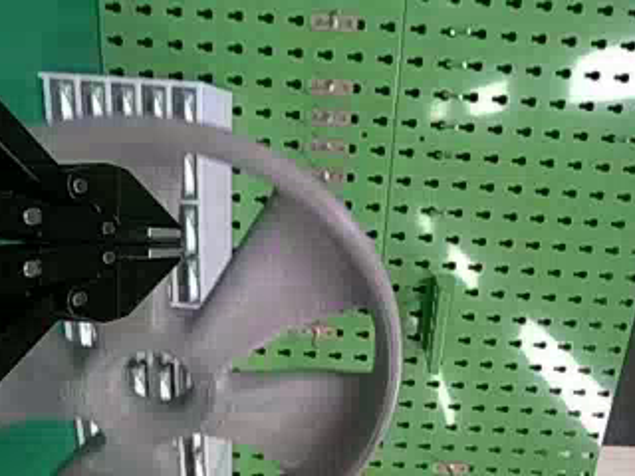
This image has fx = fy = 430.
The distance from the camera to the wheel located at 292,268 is 25.8 centimetres.
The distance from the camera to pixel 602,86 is 67.9 centimetres.
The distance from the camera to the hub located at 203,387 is 25.1 centimetres.
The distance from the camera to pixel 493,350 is 80.8 centimetres.
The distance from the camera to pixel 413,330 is 81.3 centimetres.
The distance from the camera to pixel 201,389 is 25.2 centimetres.
